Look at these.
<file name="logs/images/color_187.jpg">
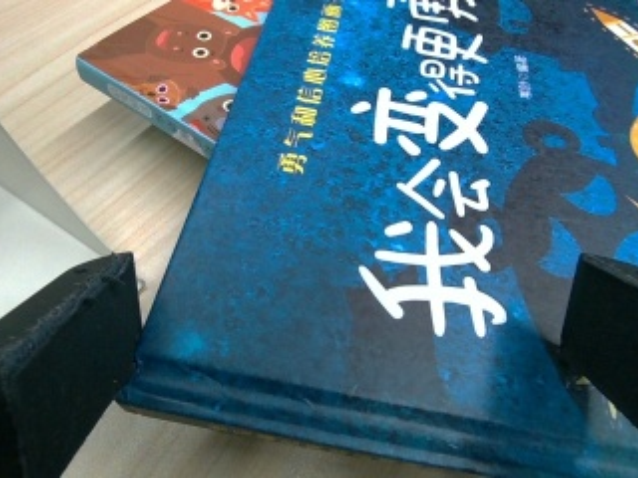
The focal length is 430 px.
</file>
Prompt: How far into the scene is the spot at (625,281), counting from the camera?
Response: 72 mm

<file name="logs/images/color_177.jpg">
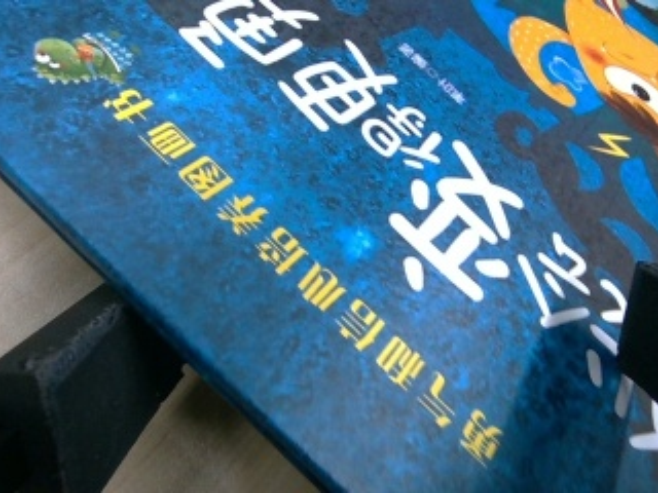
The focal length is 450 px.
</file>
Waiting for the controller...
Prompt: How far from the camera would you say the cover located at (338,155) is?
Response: 96 mm

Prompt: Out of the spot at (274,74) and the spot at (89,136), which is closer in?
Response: the spot at (89,136)

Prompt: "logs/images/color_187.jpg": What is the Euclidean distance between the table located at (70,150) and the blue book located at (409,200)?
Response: 138 mm

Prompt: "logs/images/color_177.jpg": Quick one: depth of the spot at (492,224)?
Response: 101 mm

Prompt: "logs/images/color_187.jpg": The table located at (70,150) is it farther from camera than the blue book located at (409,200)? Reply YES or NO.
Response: YES

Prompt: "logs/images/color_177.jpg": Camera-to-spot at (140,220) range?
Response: 76 mm

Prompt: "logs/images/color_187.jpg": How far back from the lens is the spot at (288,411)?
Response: 80 mm

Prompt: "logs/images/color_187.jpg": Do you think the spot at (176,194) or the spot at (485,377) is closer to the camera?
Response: the spot at (485,377)

